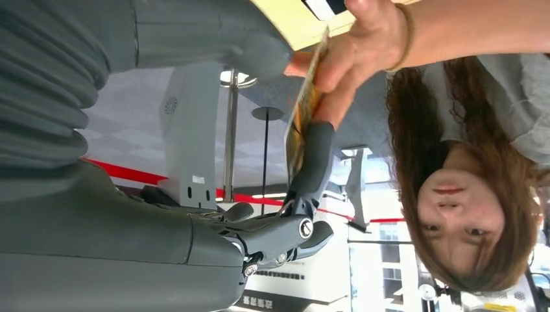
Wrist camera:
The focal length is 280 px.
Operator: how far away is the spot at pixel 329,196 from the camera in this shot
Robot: 611.7 cm
